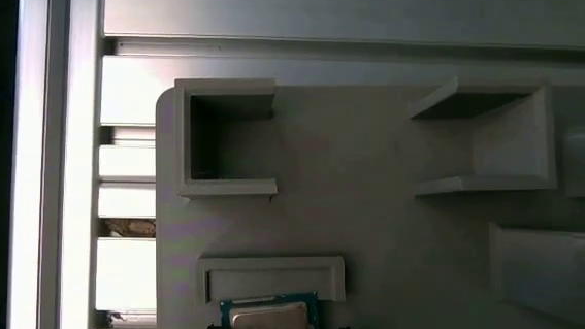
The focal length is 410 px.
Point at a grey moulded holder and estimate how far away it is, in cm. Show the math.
Location: (510, 116)
Endpoints: (479, 81), (484, 189)
Size in pixels = √((484 - 479)² + (189 - 81)²) = 108 px
Physical size ≈ 3.7 cm
Depth = focal length × physical size / size in pixels = 410 × 3.7 / 108 = 14.0 cm
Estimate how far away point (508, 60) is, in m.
0.184
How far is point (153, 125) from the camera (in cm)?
17.8
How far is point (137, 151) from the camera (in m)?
0.178
